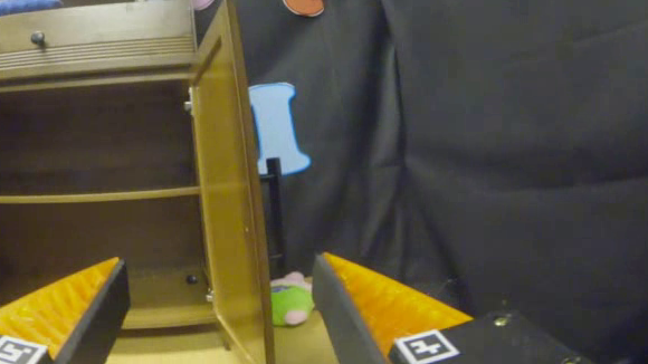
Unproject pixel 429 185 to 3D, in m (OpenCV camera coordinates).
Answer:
(0.351, 0.026, 1.160)

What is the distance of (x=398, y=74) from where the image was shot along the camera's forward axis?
1224mm

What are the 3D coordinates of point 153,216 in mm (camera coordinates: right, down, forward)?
(-450, 119, 892)

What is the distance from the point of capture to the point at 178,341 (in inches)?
25.25

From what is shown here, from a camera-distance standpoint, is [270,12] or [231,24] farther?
[270,12]

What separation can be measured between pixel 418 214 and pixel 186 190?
880 mm

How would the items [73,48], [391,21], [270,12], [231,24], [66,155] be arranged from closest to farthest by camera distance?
[231,24] → [73,48] → [66,155] → [270,12] → [391,21]

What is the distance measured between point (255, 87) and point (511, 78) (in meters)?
0.75

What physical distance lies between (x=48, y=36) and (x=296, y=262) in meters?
0.95

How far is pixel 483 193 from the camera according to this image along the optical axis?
993 mm

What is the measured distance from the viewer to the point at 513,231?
90.7 cm

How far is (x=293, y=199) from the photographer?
1.06 m

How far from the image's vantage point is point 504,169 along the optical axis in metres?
0.92

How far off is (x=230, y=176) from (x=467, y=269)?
0.93 meters

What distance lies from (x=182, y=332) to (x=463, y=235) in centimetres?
82.2

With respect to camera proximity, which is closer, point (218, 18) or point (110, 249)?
point (218, 18)

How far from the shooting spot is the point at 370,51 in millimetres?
1188

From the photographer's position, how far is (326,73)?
1.11 meters

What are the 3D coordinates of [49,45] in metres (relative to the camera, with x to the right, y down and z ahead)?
(-0.454, -0.251, 0.429)

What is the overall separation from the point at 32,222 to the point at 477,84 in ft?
4.35

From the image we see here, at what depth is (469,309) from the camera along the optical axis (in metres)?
1.03

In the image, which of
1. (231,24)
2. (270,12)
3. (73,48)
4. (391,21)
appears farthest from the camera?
(391,21)

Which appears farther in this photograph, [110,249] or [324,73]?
[324,73]
